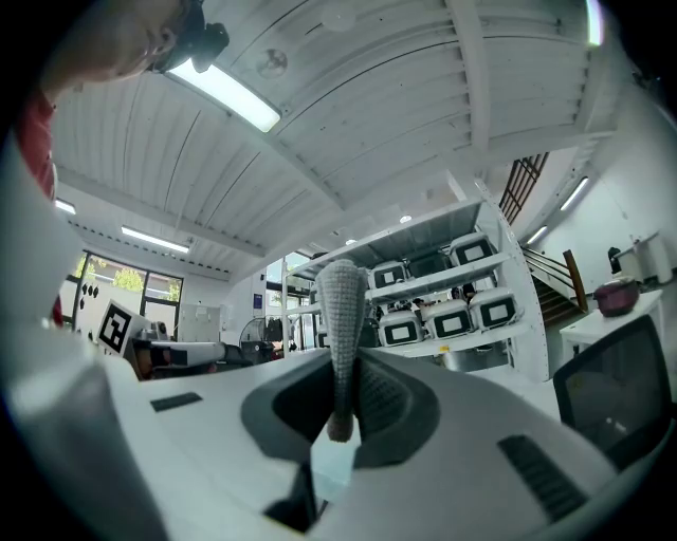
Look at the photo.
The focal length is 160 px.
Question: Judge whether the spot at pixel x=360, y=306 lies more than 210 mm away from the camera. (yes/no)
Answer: no

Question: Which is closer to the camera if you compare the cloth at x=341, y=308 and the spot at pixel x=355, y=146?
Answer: The cloth at x=341, y=308 is nearer the lens.

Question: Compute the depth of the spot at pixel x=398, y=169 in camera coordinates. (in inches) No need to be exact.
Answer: The camera is 70 in from the spot at pixel x=398, y=169.

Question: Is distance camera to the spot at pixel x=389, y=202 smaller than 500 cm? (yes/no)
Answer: yes

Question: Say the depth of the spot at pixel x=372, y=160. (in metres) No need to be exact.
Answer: It's 1.64 m away.

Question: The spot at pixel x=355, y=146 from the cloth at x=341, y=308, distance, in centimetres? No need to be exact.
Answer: 193 cm or so.

